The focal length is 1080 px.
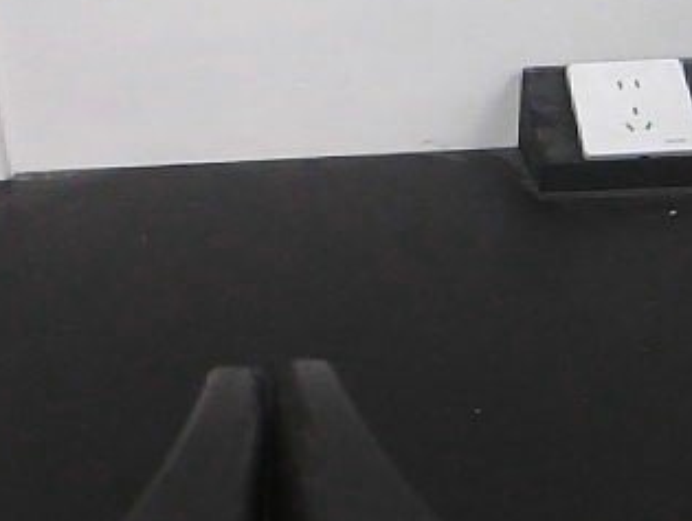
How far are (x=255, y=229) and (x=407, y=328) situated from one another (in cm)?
16.7

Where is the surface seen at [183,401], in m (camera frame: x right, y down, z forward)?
(-0.089, 0.077, 0.597)

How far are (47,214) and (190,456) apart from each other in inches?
29.18

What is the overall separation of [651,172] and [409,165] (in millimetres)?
180

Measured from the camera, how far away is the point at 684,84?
2.714ft

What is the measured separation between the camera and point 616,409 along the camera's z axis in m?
0.581

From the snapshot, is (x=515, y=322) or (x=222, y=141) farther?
(x=222, y=141)

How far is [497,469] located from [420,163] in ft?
1.190

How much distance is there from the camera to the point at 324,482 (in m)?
0.092

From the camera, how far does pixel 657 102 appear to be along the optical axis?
32.18 inches

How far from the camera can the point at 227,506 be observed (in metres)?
0.087

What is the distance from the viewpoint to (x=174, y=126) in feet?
2.840

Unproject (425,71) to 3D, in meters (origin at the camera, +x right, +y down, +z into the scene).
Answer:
(0.063, -0.150, 0.854)

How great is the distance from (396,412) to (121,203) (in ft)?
1.075

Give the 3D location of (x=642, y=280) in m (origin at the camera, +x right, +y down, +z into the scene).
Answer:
(0.183, 0.011, 0.694)

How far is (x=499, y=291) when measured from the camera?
68.8 centimetres

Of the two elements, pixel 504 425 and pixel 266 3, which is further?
pixel 266 3

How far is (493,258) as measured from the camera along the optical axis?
28.55 inches

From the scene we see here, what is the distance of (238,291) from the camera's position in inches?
27.46

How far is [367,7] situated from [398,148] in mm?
121

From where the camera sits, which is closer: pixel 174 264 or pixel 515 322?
pixel 515 322

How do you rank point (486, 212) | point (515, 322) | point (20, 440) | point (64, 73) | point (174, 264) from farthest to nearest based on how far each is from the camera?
1. point (64, 73)
2. point (486, 212)
3. point (174, 264)
4. point (515, 322)
5. point (20, 440)

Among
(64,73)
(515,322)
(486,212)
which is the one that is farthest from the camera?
(64,73)
